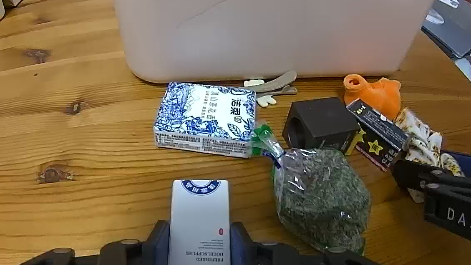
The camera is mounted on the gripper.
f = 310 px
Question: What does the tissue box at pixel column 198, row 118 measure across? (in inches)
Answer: 2.5 in

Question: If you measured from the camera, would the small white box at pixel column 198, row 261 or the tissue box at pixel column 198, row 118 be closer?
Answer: The small white box

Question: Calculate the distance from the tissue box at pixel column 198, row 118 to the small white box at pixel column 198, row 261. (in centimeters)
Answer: 9.6 cm

